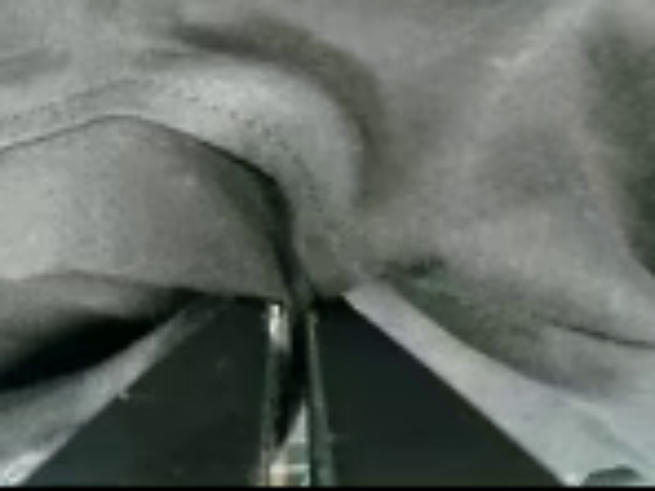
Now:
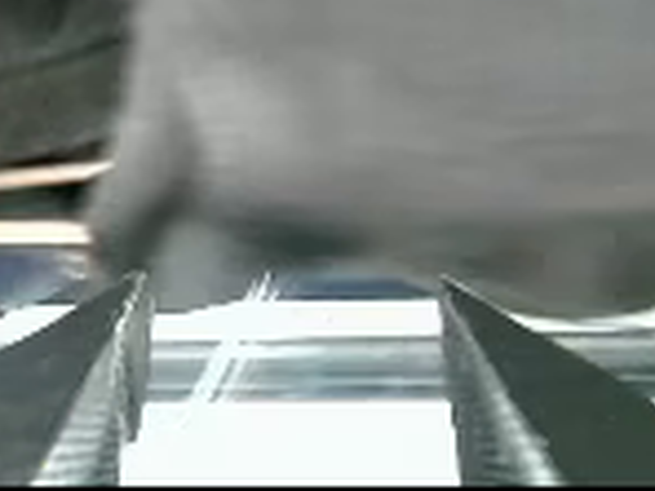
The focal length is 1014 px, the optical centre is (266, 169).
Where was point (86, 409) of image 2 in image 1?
on the gripper
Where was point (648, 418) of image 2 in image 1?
on the gripper
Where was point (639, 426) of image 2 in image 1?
on the gripper
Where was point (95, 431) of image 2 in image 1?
on the gripper
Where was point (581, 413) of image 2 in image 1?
on the gripper
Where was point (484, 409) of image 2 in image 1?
on the gripper
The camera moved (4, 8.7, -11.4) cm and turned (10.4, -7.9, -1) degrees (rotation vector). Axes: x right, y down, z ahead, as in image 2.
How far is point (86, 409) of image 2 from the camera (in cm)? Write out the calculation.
Match in image 1: it moves with the camera, so can't triangulate
Estimated depth ~ 13.2 cm
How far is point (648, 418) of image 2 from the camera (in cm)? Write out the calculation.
Match in image 1: it moves with the camera, so can't triangulate
Estimated depth ~ 11.2 cm
